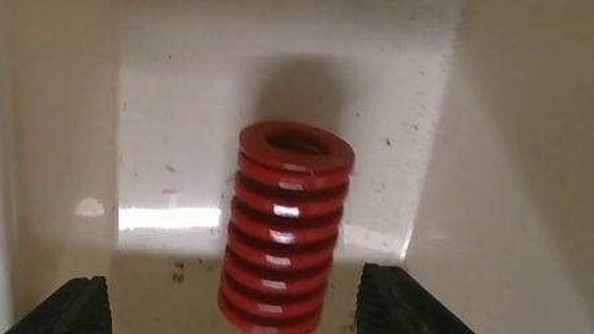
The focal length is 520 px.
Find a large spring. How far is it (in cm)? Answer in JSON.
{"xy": [295, 166], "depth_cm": 12.2}
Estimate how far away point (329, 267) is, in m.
0.137
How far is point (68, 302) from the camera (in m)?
0.077
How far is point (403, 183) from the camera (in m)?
0.158
